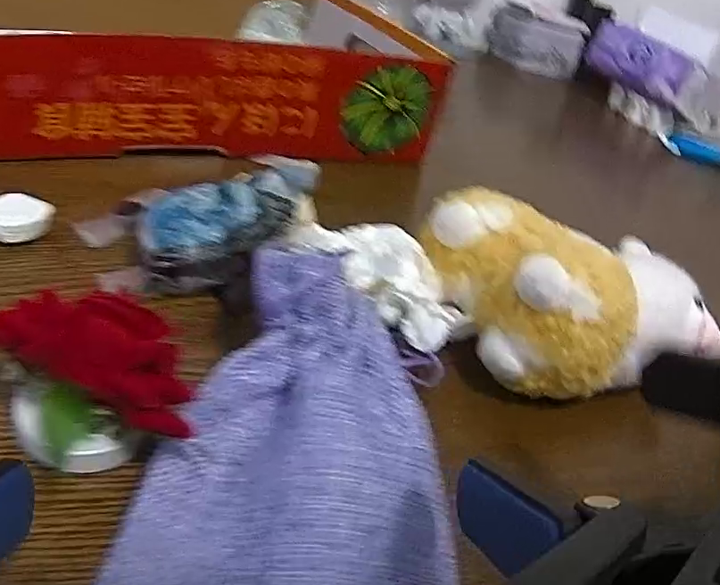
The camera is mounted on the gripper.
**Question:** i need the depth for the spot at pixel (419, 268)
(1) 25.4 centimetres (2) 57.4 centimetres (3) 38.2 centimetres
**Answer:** 1

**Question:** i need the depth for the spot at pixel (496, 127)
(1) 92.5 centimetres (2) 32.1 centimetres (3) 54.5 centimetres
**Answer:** 3

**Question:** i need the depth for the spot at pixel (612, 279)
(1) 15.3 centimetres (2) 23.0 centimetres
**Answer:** 2

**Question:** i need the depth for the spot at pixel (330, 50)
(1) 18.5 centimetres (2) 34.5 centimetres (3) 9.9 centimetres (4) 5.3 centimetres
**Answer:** 2

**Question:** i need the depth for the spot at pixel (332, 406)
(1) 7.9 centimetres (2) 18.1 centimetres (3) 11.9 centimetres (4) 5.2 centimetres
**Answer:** 2

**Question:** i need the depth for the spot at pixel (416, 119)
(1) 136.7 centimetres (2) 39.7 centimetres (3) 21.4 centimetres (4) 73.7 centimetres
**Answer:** 2

